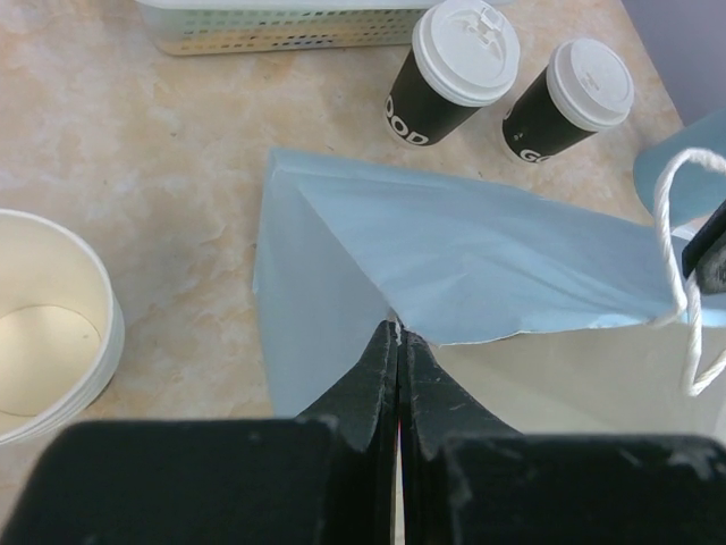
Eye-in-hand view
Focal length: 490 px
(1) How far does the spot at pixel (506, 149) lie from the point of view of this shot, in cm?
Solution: 51.1 cm
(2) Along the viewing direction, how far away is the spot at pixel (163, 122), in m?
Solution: 0.398 m
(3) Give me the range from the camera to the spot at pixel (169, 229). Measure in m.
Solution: 0.377 m
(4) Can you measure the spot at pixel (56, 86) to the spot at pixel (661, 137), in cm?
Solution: 67.2 cm
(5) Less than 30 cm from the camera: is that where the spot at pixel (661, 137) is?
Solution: no
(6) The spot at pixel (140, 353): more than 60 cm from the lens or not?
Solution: no
